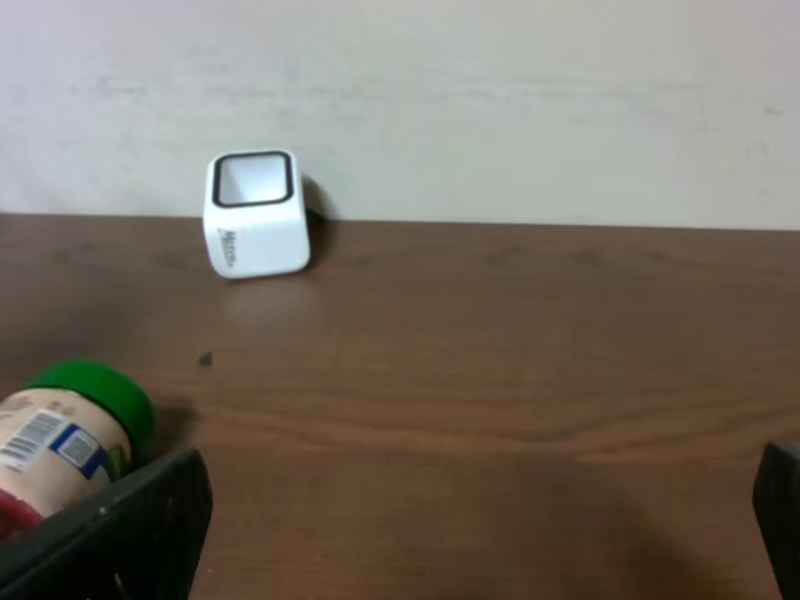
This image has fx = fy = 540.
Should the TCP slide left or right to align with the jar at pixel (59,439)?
Left.
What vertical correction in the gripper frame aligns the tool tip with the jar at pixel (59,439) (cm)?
Down by 9.5 centimetres.
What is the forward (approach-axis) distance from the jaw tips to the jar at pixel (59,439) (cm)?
12.9 centimetres.
